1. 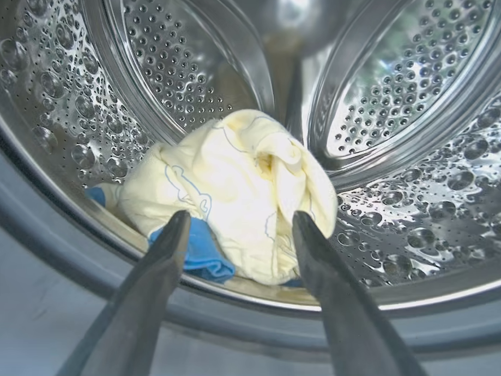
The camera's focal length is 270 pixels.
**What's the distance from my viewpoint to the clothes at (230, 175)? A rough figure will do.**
7 inches.

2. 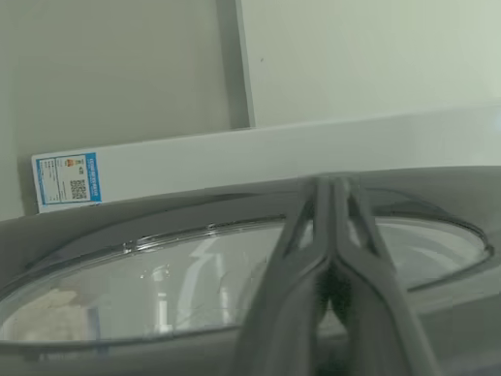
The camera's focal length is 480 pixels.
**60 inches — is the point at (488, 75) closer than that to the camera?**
Yes.

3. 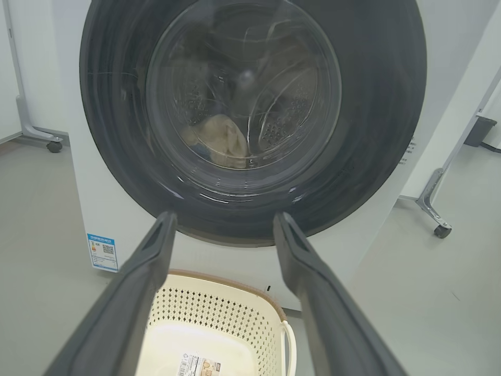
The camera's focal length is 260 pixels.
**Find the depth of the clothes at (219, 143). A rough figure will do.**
18 inches.

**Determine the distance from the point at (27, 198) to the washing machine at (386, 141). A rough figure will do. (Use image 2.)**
21 inches.

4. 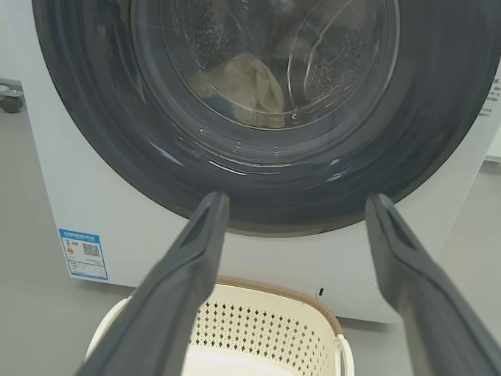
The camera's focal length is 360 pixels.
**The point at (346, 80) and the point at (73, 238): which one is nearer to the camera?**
The point at (346, 80).

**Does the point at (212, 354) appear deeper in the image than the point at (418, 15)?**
Yes.

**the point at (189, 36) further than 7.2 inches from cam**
Yes.

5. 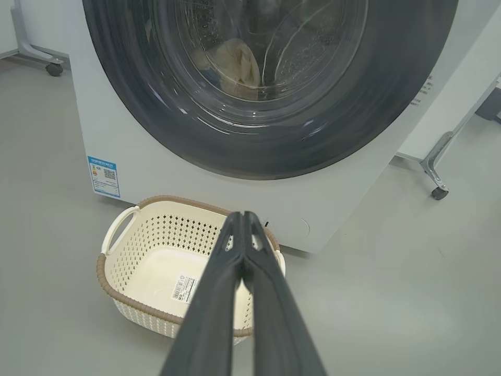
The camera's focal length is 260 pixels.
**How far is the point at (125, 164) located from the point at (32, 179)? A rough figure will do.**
12 inches.

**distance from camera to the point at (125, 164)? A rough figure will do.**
21 inches.

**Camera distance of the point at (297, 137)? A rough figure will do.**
17 inches.

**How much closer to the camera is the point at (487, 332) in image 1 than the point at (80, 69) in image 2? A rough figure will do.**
28 inches.

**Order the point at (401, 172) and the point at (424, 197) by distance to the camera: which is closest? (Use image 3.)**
The point at (401, 172).

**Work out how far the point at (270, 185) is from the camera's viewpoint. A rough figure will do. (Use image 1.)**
7 inches.

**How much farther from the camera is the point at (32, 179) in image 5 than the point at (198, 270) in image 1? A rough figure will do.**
18 inches.

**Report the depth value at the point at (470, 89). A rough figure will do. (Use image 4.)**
13 inches.

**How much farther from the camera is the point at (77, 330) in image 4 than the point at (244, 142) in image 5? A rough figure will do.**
7 inches.

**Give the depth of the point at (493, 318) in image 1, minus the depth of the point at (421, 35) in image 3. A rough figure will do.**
-7 inches.

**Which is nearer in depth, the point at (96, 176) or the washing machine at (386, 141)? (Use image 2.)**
The washing machine at (386, 141).

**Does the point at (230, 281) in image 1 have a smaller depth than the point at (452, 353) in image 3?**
Yes.

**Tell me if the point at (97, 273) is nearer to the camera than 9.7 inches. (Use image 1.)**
Yes.

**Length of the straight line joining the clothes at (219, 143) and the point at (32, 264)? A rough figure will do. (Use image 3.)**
23 inches.

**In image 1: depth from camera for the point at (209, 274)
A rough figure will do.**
7 inches.

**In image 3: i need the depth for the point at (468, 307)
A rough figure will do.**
31 inches.

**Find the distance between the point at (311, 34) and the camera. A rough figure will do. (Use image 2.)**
41 inches.

